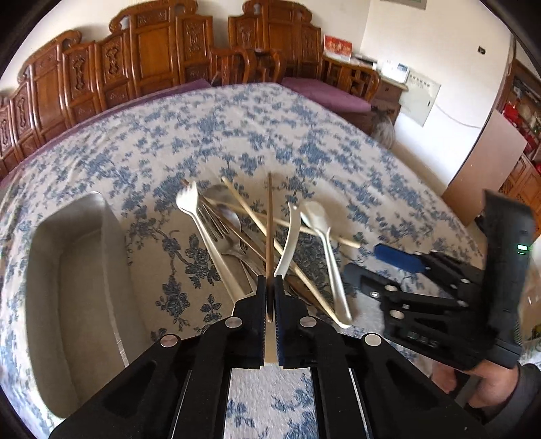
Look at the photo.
camera-to-pixel (227,344) distance - 67 mm.
dist pixel (133,333) to pixel (193,227) - 125 mm.
pixel (256,332)-pixel (242,110) closer to camera - Pixel (256,332).
depth gap pixel (245,259) vs pixel (384,283) - 61 mm.
